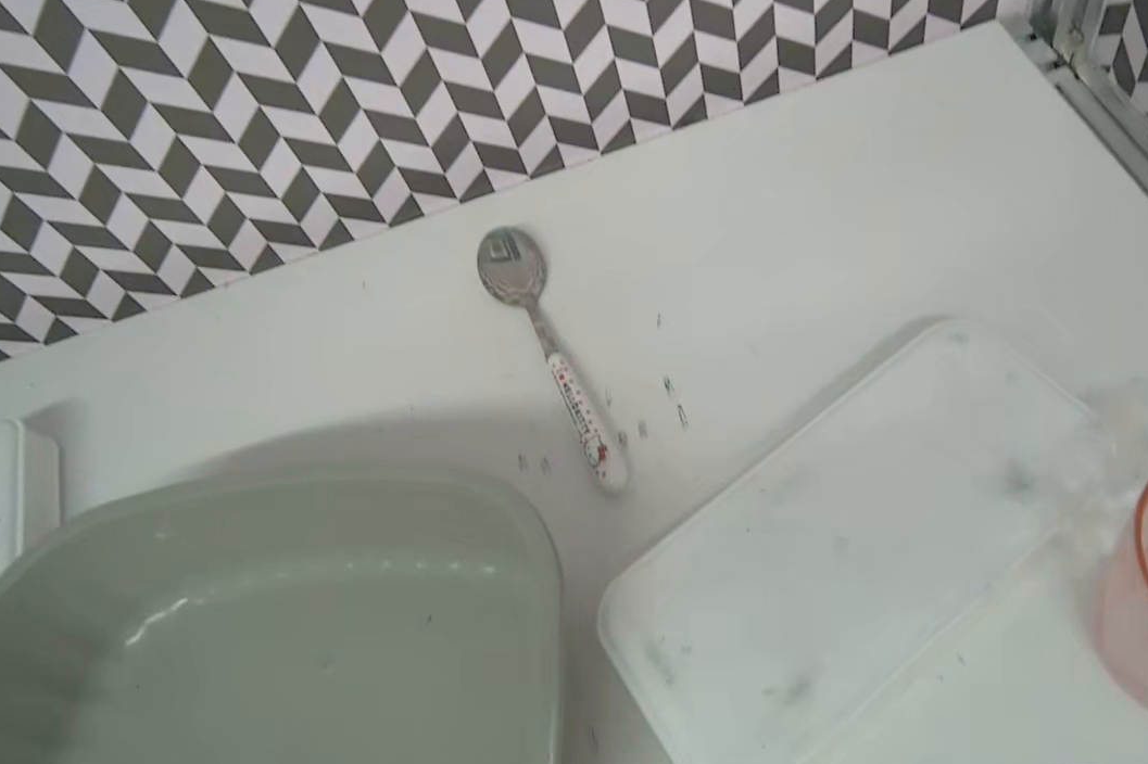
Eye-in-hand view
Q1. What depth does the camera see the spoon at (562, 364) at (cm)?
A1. 38.3 cm

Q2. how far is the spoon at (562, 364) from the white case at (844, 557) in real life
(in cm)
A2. 16.9 cm

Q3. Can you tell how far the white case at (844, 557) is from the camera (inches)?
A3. 11.4 in

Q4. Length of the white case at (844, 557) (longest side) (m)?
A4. 0.211 m

